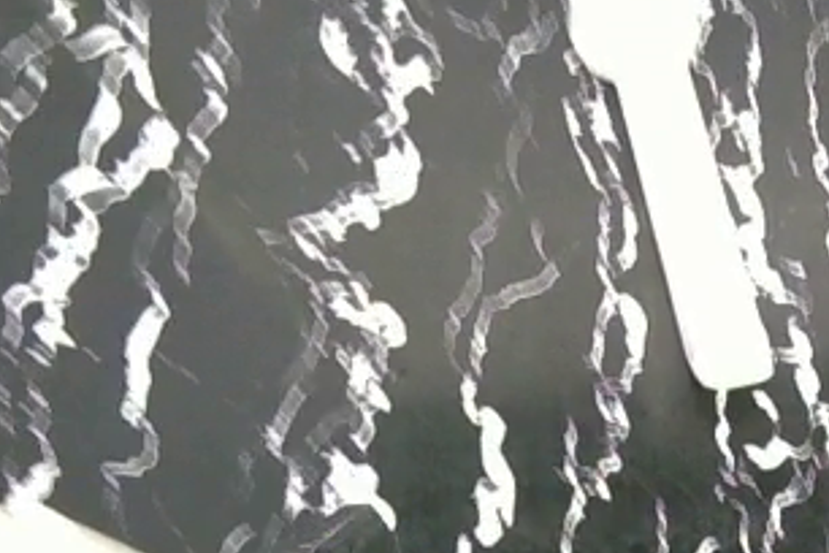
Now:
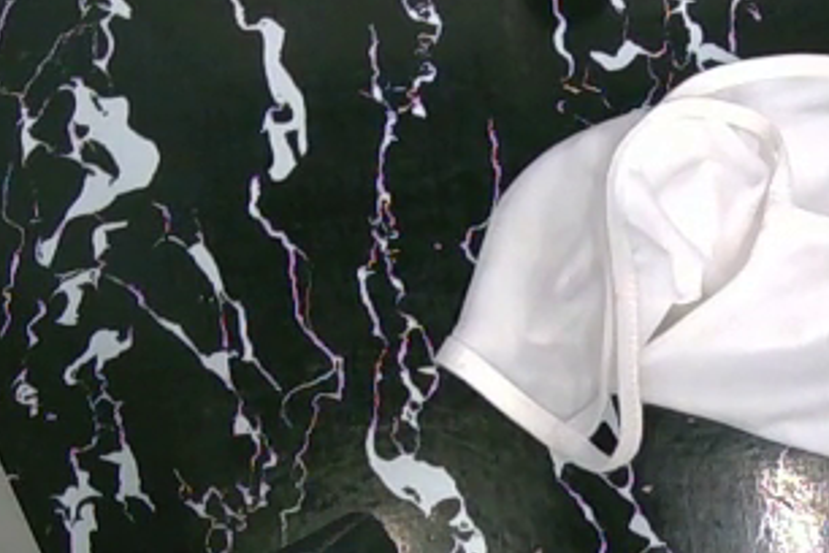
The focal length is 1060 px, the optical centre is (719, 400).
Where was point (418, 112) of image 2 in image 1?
[604, 495]
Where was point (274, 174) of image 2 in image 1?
[483, 539]
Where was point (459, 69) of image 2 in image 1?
[637, 457]
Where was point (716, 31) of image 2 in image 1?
out of view
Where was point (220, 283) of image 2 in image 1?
out of view
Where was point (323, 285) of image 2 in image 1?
out of view
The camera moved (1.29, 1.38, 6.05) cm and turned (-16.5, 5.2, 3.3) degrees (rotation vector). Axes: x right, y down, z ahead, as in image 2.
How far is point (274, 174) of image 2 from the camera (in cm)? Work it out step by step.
Match in image 1: (483, 539)
Lens distortion: small
Without the rotation = (483, 539) rotated by (16.5, -5.2, -3.3) degrees = (378, 248)
Shift in x = 378 - 274 = 104 px
Pixels from centre = 378 - 719 = -341 px
Depth = (focal length * move right - pixels from centre * move ahead) / shift = (1060 * 1.29 - (-341) * 6.05) / 104 = (1367.4 - (-2063.05)) / 104 = 3430.45 / 104 = 33.0 cm
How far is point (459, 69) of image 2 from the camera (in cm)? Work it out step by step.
Match in image 1: (637, 457)
Lens distortion: small
Without the rotation = (637, 457) rotated by (16.5, -5.2, -3.3) degrees = (530, 154)
Shift in y = 154 - 69 = 85 px
Pixels from centre = 154 - 400 = -246 px
Depth = (focal length * move down - pixels from centre * move ahead) / shift = (1060 * 1.38 - (-246) * 6.05) / 85 = (1462.8 - (-1488.3)) / 85 = 2951.1 / 85 = 34.7 cm
